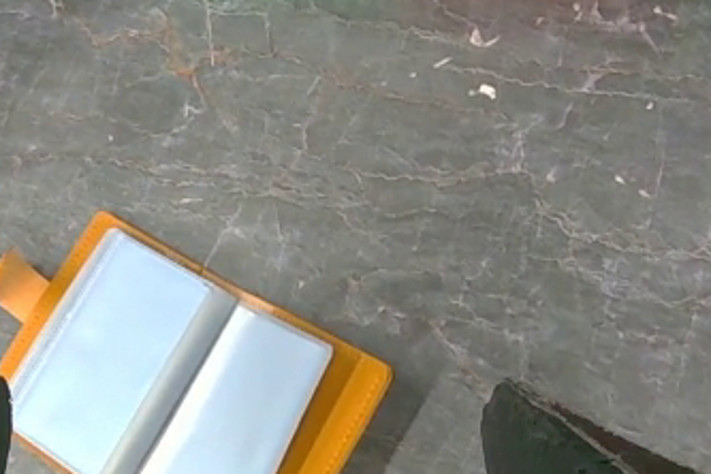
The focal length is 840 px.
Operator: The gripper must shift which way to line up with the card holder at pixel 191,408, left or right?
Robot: left
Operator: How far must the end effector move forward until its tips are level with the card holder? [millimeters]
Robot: 97 millimetres
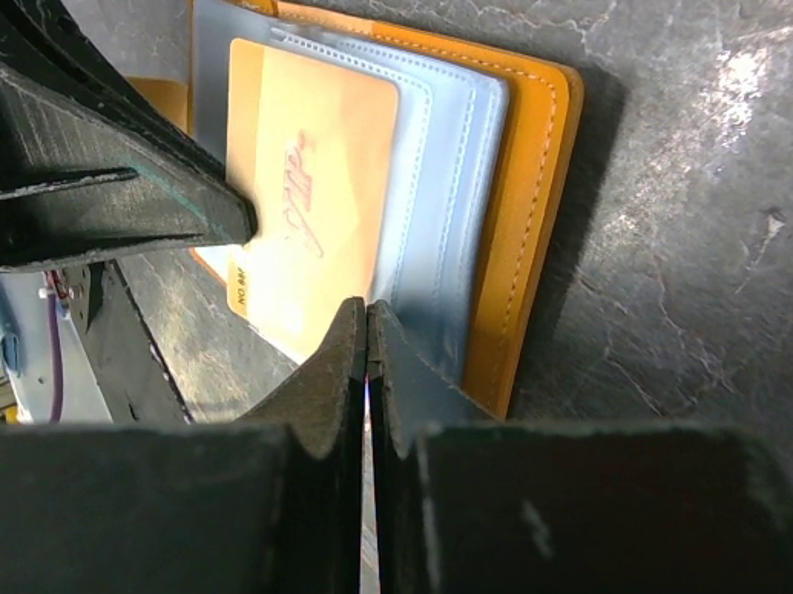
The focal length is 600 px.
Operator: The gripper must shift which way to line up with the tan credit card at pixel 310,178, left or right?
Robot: left
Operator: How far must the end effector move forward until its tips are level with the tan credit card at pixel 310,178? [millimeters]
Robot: 30 millimetres
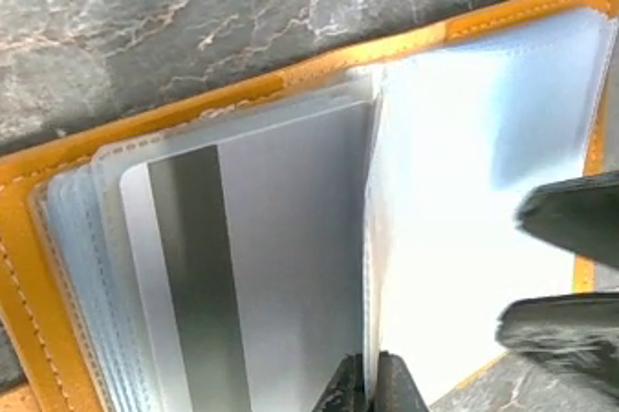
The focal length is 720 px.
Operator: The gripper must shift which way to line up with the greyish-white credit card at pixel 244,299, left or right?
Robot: left
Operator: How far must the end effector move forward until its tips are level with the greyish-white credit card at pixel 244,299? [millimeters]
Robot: 11 millimetres
